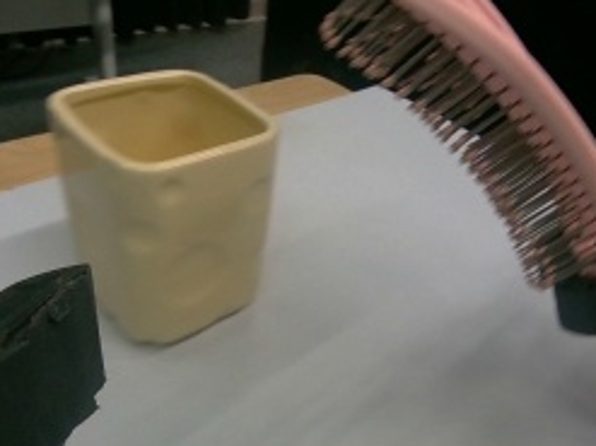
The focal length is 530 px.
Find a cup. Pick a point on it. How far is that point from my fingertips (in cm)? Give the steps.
Where the fingertips would meet: at (353, 303), depth ≈ 11.4 cm
Cup: at (165, 201), depth ≈ 21.0 cm
Forward = object depth − fingertip depth = 21.0 − 11.4 = 9.6 cm
Right of the fingertips ≈ -6.7 cm
Down from the fingertips ≈ -3.4 cm
Total distance = √(forward² + right² + down²) = √(9.6² + (-6.7)² + (-3.4)²) = 12.2 cm
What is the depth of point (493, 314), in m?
0.33
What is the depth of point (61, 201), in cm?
35.3
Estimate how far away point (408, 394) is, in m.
0.28
